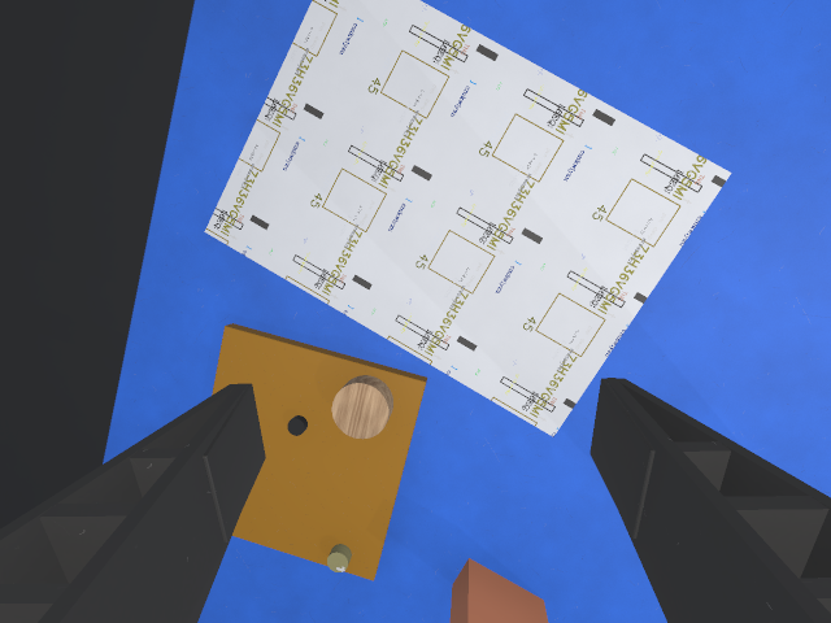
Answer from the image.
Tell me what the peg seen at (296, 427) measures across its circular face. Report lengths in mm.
13
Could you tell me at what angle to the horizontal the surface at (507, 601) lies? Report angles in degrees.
90
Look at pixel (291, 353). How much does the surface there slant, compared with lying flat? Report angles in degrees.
1
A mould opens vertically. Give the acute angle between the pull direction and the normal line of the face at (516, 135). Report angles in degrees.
0
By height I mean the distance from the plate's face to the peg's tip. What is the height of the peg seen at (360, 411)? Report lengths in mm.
20
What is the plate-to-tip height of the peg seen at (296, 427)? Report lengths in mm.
6
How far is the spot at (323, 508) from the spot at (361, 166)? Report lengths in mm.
253
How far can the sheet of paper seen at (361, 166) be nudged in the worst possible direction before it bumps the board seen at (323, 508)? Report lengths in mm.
9
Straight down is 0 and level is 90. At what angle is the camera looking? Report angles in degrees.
10
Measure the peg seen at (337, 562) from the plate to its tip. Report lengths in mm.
10
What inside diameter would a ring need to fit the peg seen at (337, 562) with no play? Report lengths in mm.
16
